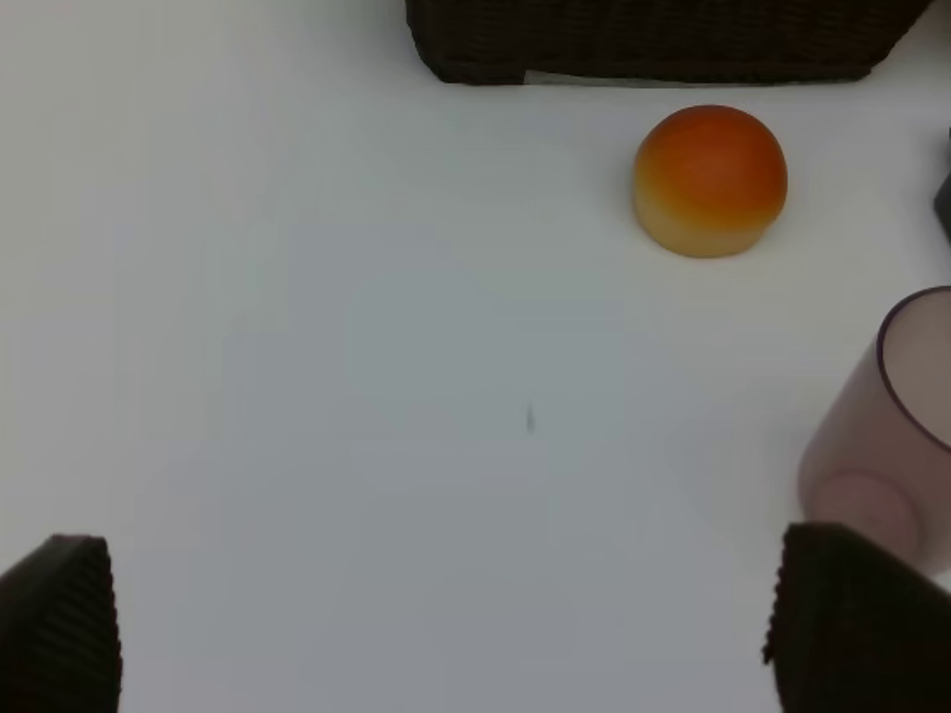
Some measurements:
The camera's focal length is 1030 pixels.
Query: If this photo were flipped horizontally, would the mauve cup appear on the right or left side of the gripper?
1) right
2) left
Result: 2)
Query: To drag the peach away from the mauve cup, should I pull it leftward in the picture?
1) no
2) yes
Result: 2)
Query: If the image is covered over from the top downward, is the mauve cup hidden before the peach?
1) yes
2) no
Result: 2)
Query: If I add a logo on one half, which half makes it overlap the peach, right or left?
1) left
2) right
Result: 2)
